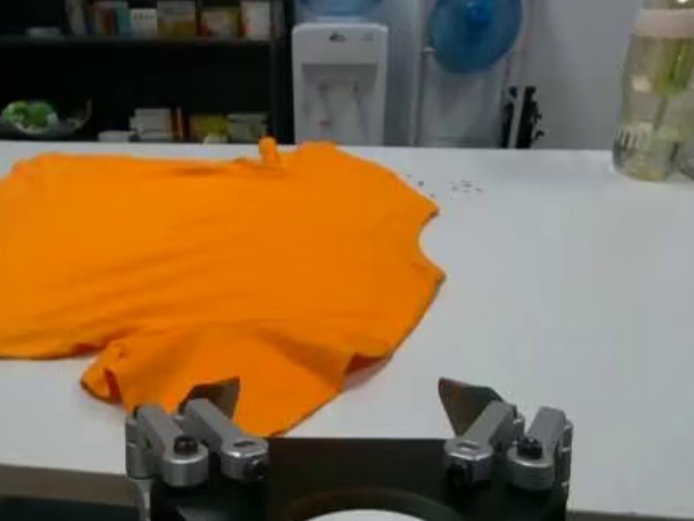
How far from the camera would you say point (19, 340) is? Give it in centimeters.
About 35 cm
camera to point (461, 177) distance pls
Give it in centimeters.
About 67 cm
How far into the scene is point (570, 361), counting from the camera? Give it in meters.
About 0.35 m
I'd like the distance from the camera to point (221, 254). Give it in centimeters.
About 47 cm
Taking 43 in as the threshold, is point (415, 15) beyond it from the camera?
Yes
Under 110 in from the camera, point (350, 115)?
Yes
